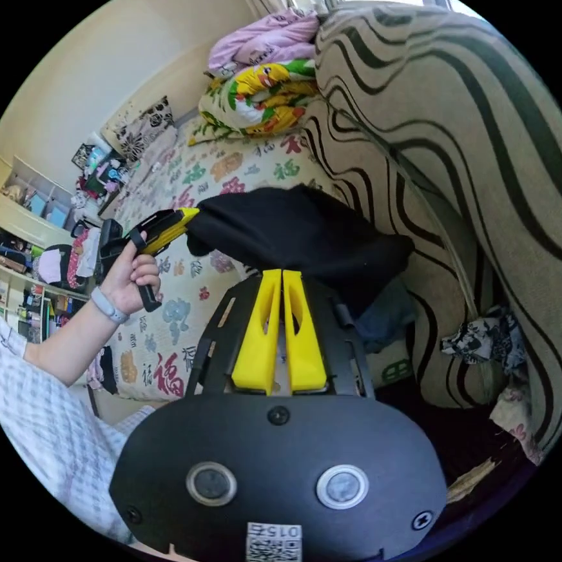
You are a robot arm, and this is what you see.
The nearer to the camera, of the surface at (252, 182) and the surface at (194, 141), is the surface at (252, 182).
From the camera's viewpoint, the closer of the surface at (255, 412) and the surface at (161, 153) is the surface at (255, 412).
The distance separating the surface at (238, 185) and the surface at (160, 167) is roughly 938 millimetres.
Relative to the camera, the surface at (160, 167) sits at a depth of 1060 millimetres.
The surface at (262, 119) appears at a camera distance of 600 millimetres.
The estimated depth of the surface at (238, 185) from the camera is 719 millimetres.
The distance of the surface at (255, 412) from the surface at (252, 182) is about 796 millimetres.
